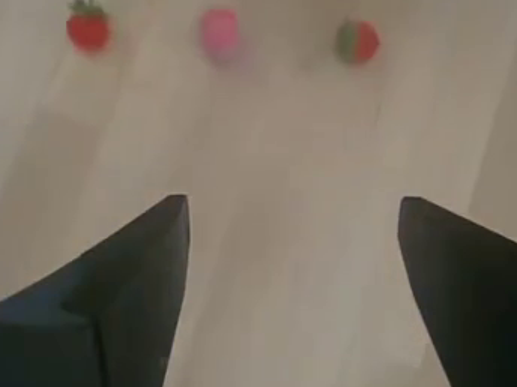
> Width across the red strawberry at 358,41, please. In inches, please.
1.1
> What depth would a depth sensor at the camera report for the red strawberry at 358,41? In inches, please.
12.4
